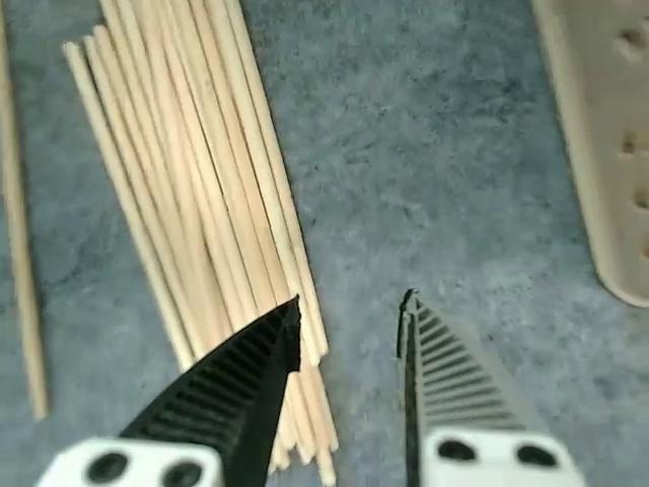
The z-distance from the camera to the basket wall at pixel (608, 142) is 0.136 metres.
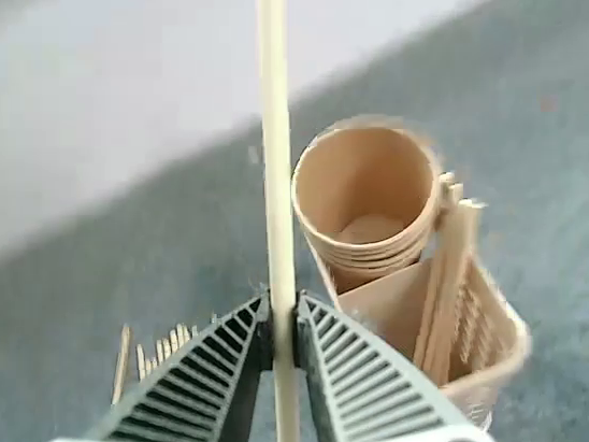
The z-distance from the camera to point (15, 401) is 0.422 metres.
